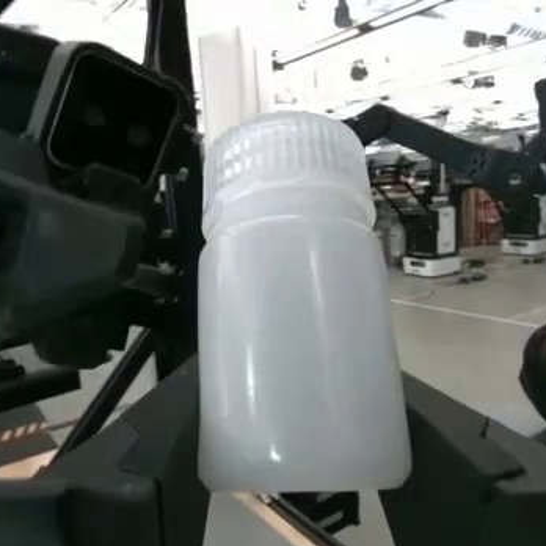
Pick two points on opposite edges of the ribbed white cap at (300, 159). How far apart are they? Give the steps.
True size ≈ 3.0 cm
Endpoints: (204, 163), (362, 157)
Apparent size = √((362 − 204)² + (163 − 157)²) = 158 px
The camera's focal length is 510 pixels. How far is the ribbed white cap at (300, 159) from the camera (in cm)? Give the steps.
Depth = focal length × true size / apparent size = 510 × 3.0 / 158 = 9.7 cm
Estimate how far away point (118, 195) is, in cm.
18.2
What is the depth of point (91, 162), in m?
0.186
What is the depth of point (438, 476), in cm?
7.1
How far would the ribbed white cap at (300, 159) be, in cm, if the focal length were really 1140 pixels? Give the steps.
Depth = focal length × true size / apparent size = 1140 × 3.0 / 158 = 21.6 cm
